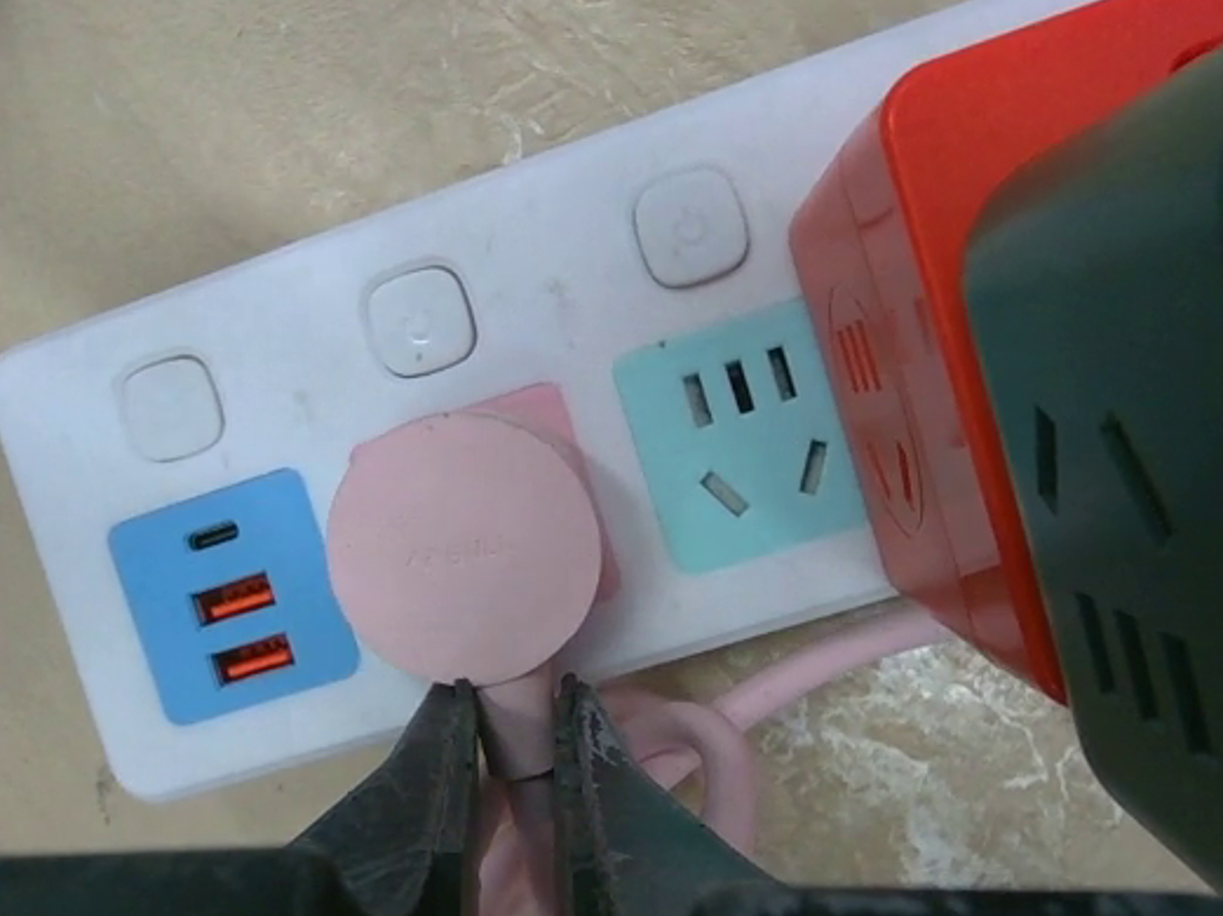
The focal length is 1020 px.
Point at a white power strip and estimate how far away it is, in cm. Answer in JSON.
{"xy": [214, 391], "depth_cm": 15.6}
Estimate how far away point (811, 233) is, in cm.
13.1
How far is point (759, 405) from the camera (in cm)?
14.9
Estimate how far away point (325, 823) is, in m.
0.09
